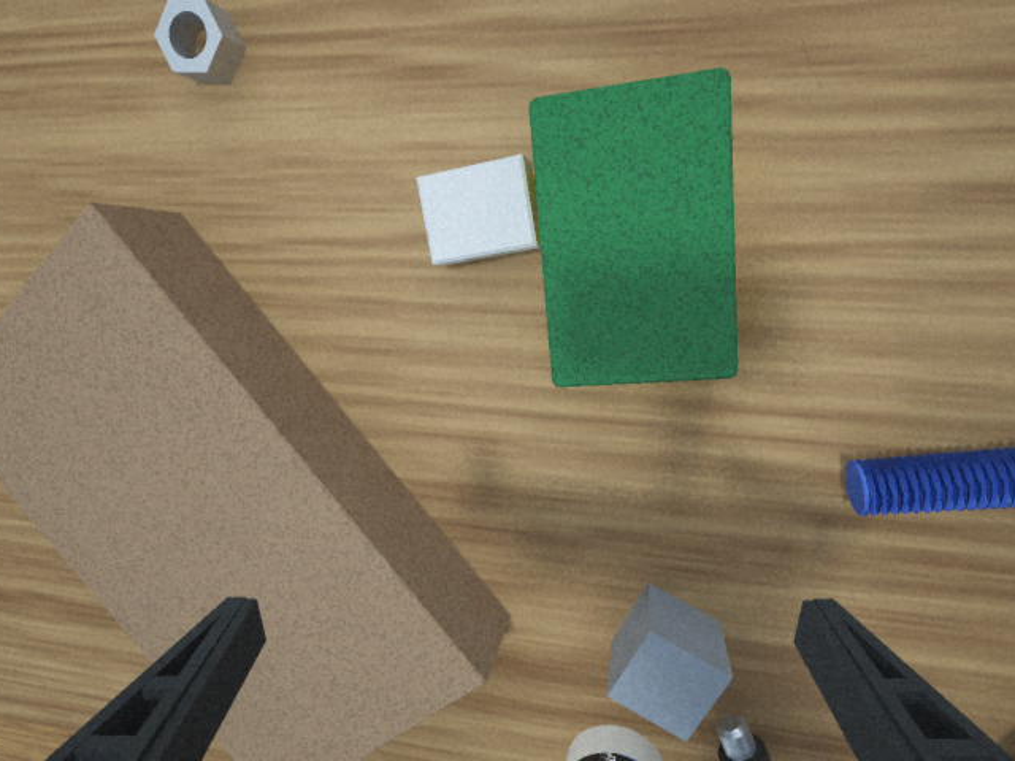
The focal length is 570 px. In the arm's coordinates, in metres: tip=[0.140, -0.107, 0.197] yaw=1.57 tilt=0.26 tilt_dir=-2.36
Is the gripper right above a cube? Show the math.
Cube: at (668, 661)
Spot straight below the gripper: (592, 414)
Error right in the picture ≈ 0.031 m
Error up in the picture ≈ -0.082 m
Picture right, in the arm's axes = (cos(yaw), sin(yaw)) = (cos(1.57), sin(1.57)) = (0.001, 1.000)
Picture up, in the arm's axes = (-sin(yaw), cos(yaw)) = (-1.000, 0.001)
Move = error right × picture right + error up × picture up = 0.031 × (0.001, 1.000) + (-0.082) × (-1.000, 0.001) = (0.082, 0.031) m
New position = tip + move = (0.140, -0.107) + (0.082, 0.031) = (0.222, -0.076) m
Distance to move = √(0.082² + 0.031²) = 0.088 m
Lined up (within 0.02 m)? 0.088 ≥ 0.02, so no
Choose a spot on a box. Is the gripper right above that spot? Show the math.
Box: at (219, 489)
Spot straight below the gripper: (592, 414)
Error right in the picture ≈ -0.138 m
Error up in the picture ≈ -0.024 m
Picture right, in the arm's axes = (cos(yaw), sin(yaw)) = (cos(1.57), sin(1.57)) = (0.001, 1.000)
Picture up, in the arm's axes = (-sin(yaw), cos(yaw)) = (-1.000, 0.001)
Move = error right × picture right + error up × picture up = -0.138 × (0.001, 1.000) + (-0.024) × (-1.000, 0.001) = (0.024, -0.138) m
New position = tip + move = (0.140, -0.107) + (0.024, -0.138) = (0.164, -0.245) m
Distance to move = √(0.024² + (-0.138)²) = 0.140 m
Lined up (within 0.02 m)? 0.140 ≥ 0.02, so no
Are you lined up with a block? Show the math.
Block: at (481, 211)
Spot straight below the gripper: (592, 414)
Error right in the picture ≈ -0.039 m
Error up in the picture ≈ 0.078 m
Picture right, in the arm's axes = (cos(yaw), sin(yaw)) = (cos(1.57), sin(1.57)) = (0.001, 1.000)
Picture up, in the arm's axes = (-sin(yaw), cos(yaw)) = (-1.000, 0.001)
Move = error right × picture right + error up × picture up = -0.039 × (0.001, 1.000) + 0.078 × (-1.000, 0.001) = (-0.078, -0.039) m
New position = tip + move = (0.140, -0.107) + (-0.078, -0.039) = (0.062, -0.146) m
Distance to move = √((-0.078)² + (-0.039)²) = 0.087 m
Lined up (within 0.02 m)? 0.087 ≥ 0.02, so no
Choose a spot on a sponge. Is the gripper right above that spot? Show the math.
Sponge: at (638, 230)
Spot straight below the gripper: (592, 414)
Error right in the picture ≈ 0.016 m
Error up in the picture ≈ 0.069 m
Picture right, in the arm's axes = (cos(yaw), sin(yaw)) = (cos(1.57), sin(1.57)) = (0.001, 1.000)
Picture up, in the arm's axes = (-sin(yaw), cos(yaw)) = (-1.000, 0.001)
Move = error right × picture right + error up × picture up = 0.016 × (0.001, 1.000) + 0.069 × (-1.000, 0.001) = (-0.069, 0.016) m
New position = tip + move = (0.140, -0.107) + (-0.069, 0.016) = (0.071, -0.091) m
Distance to move = √((-0.069)² + 0.016²) = 0.071 m
Lined up (within 0.02 m)? 0.071 ≥ 0.02, so no
